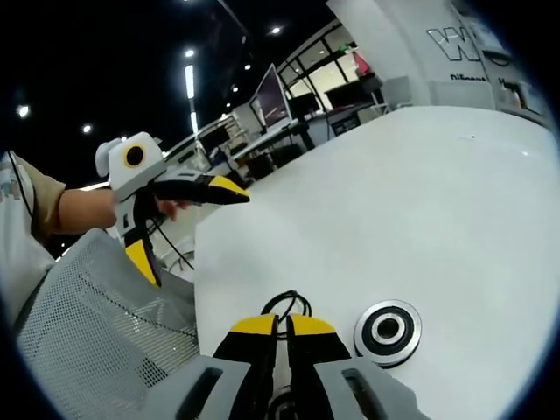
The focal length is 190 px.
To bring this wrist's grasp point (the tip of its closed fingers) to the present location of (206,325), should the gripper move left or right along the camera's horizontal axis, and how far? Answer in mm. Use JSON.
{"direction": "left", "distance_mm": 87}

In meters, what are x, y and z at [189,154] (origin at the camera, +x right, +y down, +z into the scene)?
(-2.429, -1.767, 4.171)

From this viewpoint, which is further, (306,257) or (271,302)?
(306,257)

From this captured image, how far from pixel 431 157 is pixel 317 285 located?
279 millimetres

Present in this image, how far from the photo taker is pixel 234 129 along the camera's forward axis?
14.090ft

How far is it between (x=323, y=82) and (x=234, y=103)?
243.7cm

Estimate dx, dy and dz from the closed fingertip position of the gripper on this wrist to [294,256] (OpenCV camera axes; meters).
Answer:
(0.009, -0.023, 0.076)

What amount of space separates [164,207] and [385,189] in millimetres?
312

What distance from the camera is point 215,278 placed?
235mm

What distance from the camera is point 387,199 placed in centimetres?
20.1

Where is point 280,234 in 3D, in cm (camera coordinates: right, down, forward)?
(-0.3, 1.6, 25.1)

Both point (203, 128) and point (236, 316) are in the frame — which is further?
point (203, 128)

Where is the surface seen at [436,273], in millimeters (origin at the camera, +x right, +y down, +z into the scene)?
(119, 40, 102)

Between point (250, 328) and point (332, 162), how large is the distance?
0.378m

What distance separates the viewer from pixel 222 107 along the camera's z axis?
3.868m

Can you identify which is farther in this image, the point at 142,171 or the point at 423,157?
the point at 423,157

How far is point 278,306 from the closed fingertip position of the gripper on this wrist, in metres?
0.034

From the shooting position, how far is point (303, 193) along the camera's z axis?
32.3cm

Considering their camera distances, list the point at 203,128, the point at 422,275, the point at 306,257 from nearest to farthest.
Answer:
1. the point at 422,275
2. the point at 306,257
3. the point at 203,128

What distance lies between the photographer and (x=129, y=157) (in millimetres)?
146

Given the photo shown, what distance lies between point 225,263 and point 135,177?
0.172 m

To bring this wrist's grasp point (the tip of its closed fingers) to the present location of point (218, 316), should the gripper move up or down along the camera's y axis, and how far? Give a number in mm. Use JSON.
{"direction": "down", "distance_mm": 41}

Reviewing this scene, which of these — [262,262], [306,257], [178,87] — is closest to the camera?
[306,257]

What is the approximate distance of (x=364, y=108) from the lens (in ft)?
5.323

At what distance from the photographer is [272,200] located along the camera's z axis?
0.361m

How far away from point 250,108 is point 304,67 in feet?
6.438

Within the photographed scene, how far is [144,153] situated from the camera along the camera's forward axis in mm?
161
